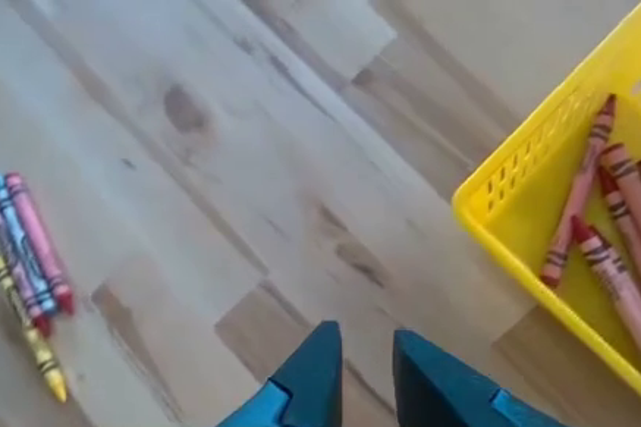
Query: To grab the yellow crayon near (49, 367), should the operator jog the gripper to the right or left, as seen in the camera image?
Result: left
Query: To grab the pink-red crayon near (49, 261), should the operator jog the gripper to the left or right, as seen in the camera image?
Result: left
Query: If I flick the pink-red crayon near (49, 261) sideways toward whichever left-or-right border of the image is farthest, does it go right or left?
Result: right
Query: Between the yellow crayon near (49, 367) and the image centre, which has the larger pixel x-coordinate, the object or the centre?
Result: the centre
